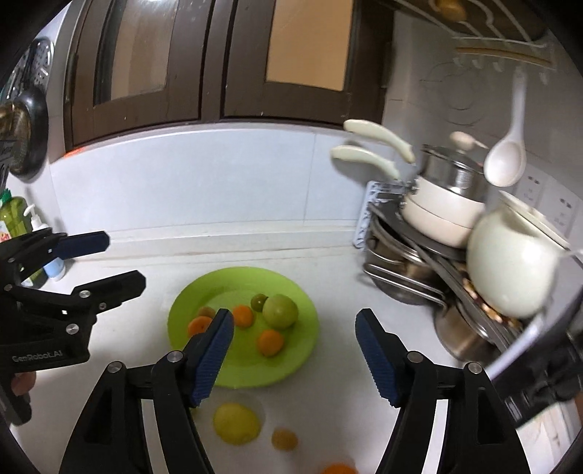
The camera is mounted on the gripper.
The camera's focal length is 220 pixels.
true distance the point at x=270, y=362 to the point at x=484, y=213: 42cm
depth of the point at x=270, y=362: 26cm
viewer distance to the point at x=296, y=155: 39cm
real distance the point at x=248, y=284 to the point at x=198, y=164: 23cm
